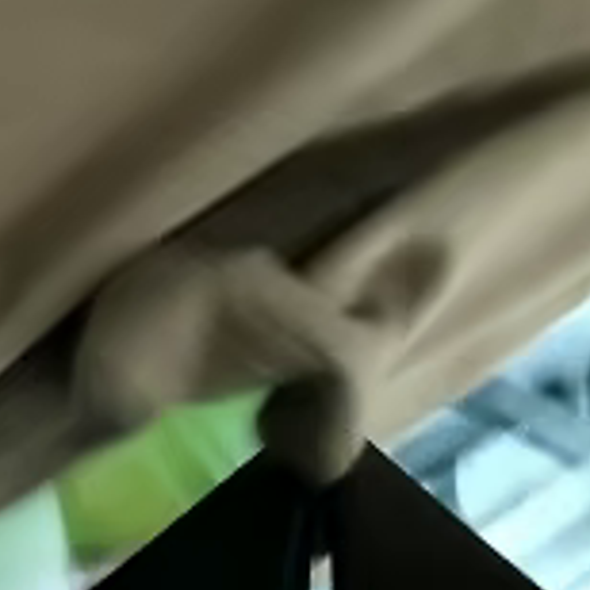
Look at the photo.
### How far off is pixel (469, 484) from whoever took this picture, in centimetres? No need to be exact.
35 centimetres.

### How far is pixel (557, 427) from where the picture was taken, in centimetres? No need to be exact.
Looks like 37 centimetres.

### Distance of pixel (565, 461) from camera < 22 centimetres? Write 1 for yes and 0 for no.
0

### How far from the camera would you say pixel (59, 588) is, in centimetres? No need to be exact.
About 26 centimetres from the camera.

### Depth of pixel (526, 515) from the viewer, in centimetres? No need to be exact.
That's 39 centimetres.

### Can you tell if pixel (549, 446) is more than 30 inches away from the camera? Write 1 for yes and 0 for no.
0

